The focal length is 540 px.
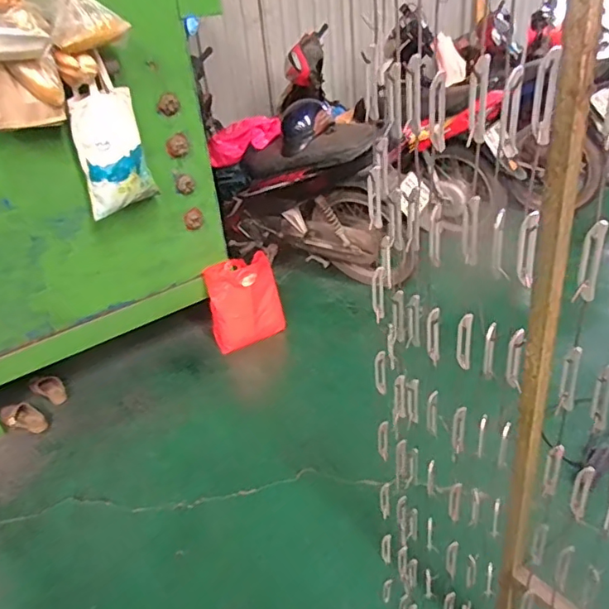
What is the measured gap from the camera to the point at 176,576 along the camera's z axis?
4.656ft

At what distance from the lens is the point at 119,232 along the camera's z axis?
1.984m

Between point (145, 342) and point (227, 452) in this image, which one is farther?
point (145, 342)

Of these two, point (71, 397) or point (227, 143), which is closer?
point (71, 397)

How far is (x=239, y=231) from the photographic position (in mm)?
2768

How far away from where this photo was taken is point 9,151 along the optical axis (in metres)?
1.661

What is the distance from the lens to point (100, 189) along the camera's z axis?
5.684 ft

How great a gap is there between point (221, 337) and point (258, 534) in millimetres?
908

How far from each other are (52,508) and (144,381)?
0.634 meters

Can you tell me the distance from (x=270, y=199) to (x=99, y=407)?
118.5 centimetres

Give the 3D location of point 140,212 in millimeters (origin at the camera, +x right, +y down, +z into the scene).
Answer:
(-600, -337, 1972)

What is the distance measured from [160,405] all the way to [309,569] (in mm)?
959

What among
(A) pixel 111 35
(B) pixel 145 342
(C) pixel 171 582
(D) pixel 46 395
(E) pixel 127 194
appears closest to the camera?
(C) pixel 171 582

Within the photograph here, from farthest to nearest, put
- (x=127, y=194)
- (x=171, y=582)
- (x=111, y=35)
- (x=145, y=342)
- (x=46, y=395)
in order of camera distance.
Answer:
(x=145, y=342) > (x=46, y=395) > (x=127, y=194) > (x=111, y=35) > (x=171, y=582)

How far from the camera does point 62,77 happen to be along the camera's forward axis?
1.553m

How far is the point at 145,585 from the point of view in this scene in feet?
4.662

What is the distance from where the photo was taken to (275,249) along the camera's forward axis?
2813 mm

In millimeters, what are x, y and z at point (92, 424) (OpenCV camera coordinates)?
(-803, 452, 2041)

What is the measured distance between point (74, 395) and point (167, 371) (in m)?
0.365

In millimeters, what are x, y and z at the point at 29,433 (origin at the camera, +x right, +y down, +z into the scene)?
(-1011, 476, 1984)

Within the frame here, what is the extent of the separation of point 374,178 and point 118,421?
76.86 inches

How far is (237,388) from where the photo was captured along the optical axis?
7.211 feet

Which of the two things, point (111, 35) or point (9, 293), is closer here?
point (111, 35)
